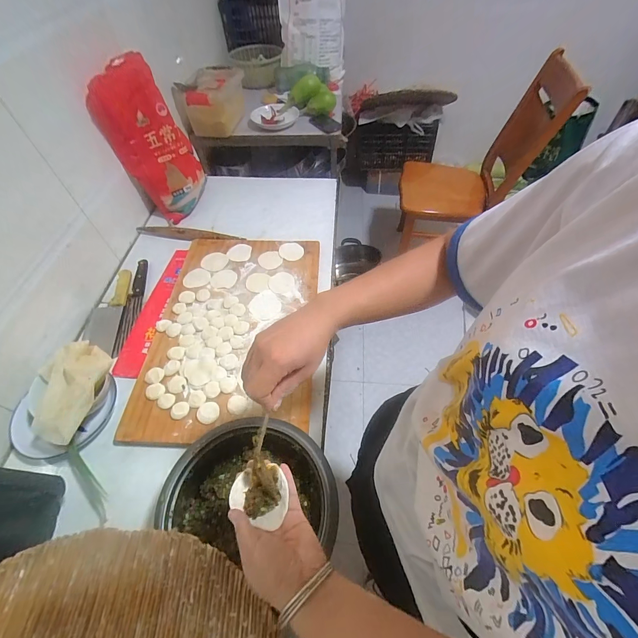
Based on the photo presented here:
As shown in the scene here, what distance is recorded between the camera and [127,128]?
885mm

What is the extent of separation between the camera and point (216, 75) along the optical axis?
1.369m

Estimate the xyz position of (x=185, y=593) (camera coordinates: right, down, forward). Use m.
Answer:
(-0.149, 0.306, 0.358)

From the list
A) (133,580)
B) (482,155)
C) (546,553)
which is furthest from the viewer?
(482,155)

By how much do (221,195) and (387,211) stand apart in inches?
50.04

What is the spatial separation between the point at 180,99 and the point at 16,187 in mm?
780

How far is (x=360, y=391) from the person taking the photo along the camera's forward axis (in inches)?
56.50

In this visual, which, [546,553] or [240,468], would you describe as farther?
[240,468]

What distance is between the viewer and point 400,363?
1.469m

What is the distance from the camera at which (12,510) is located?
0.467m

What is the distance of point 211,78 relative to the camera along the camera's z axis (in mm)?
1383

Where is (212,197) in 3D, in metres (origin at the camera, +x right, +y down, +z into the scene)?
(-0.378, -0.432, 1.138)

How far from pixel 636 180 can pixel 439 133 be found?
7.193ft

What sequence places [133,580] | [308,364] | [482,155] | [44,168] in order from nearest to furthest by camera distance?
1. [308,364]
2. [133,580]
3. [44,168]
4. [482,155]

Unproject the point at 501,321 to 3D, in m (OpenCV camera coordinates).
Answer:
(0.146, 0.002, 0.256)

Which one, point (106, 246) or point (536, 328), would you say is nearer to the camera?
point (536, 328)

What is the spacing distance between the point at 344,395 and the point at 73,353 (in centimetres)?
103.4

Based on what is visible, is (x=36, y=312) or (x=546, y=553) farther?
(x=36, y=312)

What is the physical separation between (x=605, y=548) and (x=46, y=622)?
0.526 meters

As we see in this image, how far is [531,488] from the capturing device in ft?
0.646

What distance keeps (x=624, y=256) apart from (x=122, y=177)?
1.153 m

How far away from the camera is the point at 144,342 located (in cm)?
76.9

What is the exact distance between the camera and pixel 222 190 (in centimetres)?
114.0
